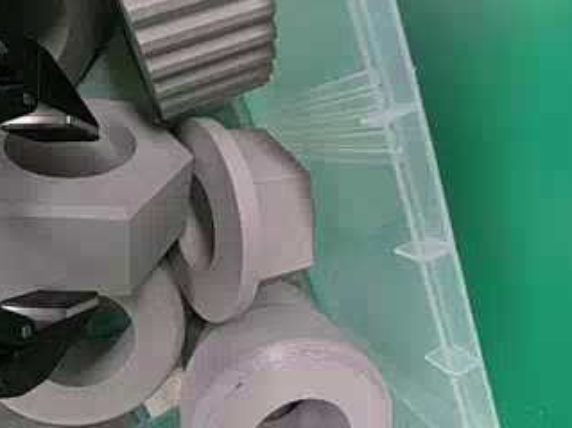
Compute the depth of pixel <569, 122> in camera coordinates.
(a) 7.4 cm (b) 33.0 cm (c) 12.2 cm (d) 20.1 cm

b

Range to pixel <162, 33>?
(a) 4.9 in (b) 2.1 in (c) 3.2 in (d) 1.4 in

a

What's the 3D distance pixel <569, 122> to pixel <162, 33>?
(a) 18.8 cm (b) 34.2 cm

b

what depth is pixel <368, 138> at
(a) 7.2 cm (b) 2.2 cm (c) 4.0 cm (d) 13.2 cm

d

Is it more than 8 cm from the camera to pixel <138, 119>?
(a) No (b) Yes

b

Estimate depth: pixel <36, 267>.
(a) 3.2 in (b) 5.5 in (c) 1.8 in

b

